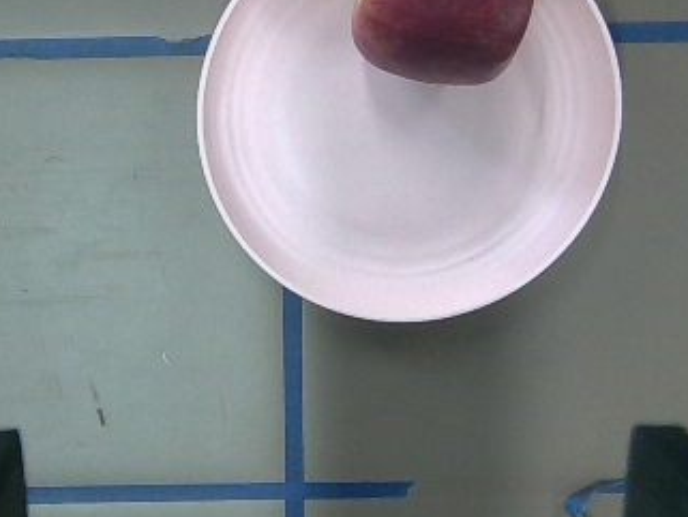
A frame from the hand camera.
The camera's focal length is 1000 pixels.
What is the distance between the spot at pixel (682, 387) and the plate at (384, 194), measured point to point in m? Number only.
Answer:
0.190
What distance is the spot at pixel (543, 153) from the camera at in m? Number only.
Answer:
0.497
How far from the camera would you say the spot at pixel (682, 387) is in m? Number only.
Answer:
0.546
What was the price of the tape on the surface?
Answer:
The photo does not show this.
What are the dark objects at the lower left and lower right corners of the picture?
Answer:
They appear to be the fingers of the gripper.
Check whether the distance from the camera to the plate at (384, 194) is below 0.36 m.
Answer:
No
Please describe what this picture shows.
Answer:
A pale pink plate holding a reddish, rounded object rests on a grey-green surface marked with strips of blue tape, with dark gripper fingers visible at the lower corners.
